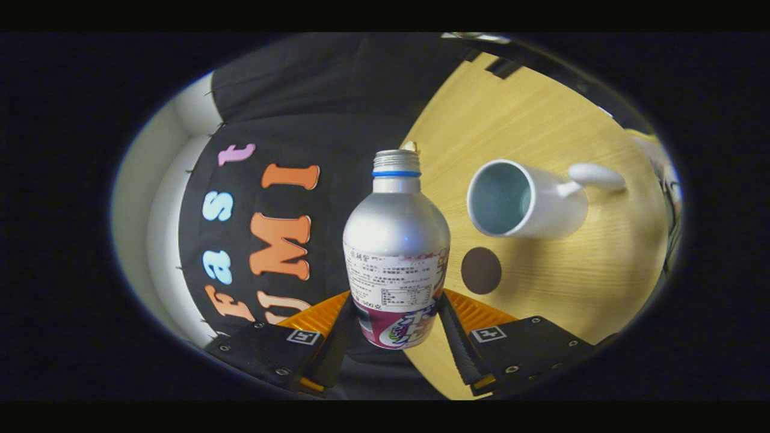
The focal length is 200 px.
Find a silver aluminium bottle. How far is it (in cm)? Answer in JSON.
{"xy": [396, 240], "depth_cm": 9.2}
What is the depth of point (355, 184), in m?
0.68
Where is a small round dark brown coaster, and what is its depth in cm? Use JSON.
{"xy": [481, 270], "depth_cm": 21.5}
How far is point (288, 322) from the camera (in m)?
0.09
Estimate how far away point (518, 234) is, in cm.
9.9
